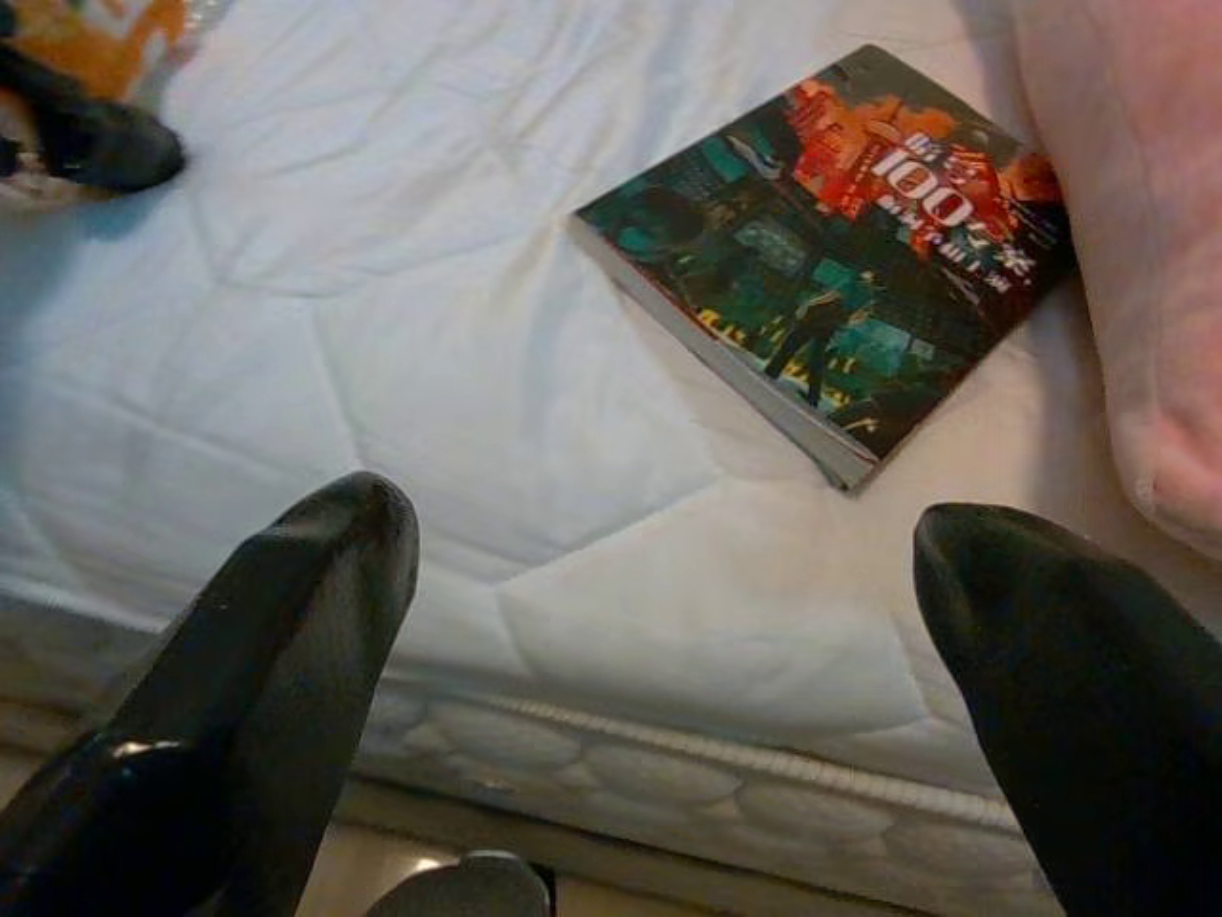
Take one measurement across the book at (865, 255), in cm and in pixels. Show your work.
Physical size ≈ 13.8 cm
Edge pixels: (728, 123), (976, 363)
Size in pixels = √((976 − 728)² + (363 − 123)²) = 345 px
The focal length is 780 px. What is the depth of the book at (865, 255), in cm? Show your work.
Depth = focal length × physical size ÷ size in pixels = 780 × 13.8 ÷ 345 = 31.2 cm
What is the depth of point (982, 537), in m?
0.089
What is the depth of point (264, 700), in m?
0.060
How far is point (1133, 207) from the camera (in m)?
0.246
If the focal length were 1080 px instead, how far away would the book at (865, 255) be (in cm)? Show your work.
Depth = focal length × physical size ÷ size in pixels = 1080 × 13.8 ÷ 345 = 43.2 cm
